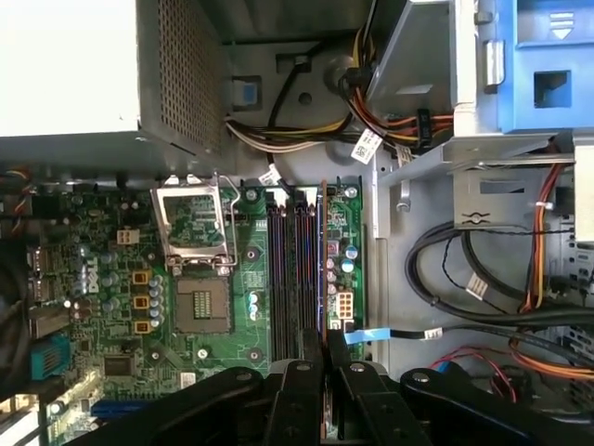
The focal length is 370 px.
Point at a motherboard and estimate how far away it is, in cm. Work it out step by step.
Location: (165, 313)
Opposite edges: (68, 316), (363, 282)
Size in the image = sqrt((363 - 68)^2 + (316 - 282)^2) = 297 px
Actual size: about 22.5 cm
Distance = focal length * actual size / size in the image = 370 * 22.5 / 297 = 28.0 cm
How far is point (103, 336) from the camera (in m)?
0.278
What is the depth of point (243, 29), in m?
0.259
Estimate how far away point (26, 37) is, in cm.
12.7
